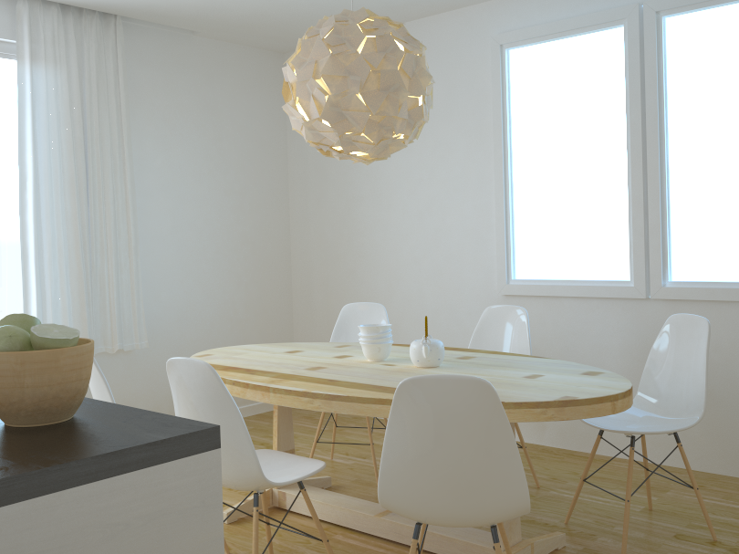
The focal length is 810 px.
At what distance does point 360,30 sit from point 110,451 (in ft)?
7.37

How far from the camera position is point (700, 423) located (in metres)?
4.24

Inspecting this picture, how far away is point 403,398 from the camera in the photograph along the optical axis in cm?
220

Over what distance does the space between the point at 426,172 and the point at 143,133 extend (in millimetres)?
1865

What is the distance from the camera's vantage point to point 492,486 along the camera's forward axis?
2.23 metres

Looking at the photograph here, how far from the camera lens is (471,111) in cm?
505

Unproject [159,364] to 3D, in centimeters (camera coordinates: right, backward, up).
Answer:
(-139, -534, -58)

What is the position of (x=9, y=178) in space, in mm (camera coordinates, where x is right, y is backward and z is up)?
(-2092, -4666, 573)

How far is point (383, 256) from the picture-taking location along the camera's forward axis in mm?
5599

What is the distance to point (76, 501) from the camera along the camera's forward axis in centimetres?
122

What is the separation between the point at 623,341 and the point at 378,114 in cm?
217

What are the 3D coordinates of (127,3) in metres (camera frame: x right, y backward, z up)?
(-1.43, -4.72, 1.62)

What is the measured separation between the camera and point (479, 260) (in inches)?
200

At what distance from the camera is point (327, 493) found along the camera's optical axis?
12.4 feet

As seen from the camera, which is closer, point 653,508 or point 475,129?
point 653,508

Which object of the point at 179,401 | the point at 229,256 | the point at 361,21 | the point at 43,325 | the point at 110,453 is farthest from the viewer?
the point at 229,256

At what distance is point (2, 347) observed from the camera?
143cm

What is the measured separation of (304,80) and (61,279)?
7.65 ft

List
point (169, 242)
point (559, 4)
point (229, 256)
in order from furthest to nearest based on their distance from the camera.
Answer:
point (229, 256)
point (169, 242)
point (559, 4)

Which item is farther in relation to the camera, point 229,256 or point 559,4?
point 229,256

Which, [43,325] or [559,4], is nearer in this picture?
[43,325]

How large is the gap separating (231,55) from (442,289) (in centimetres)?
228

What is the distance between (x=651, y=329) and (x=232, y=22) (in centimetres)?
321
